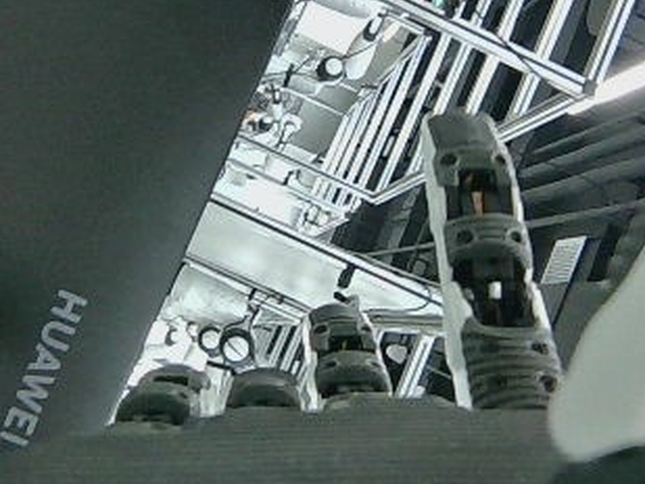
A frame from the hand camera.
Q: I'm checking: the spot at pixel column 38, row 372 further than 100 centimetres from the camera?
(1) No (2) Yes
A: 1
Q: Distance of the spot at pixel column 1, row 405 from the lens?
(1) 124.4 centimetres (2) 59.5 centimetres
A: 2
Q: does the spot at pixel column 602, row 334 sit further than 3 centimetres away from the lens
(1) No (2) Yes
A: 2
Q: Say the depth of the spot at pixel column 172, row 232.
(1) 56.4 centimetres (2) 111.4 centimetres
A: 1
